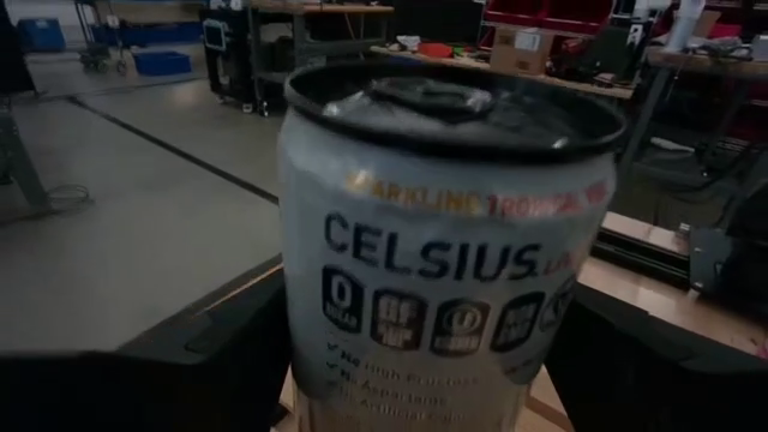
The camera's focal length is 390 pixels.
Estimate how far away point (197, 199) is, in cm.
236.1
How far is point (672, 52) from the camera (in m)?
2.021
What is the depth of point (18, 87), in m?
3.595
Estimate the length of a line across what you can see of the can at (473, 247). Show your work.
Physical size ≈ 5.6 cm
Edges: (283, 247), (589, 247)
Size in pixels = 589 − 283 = 306 px
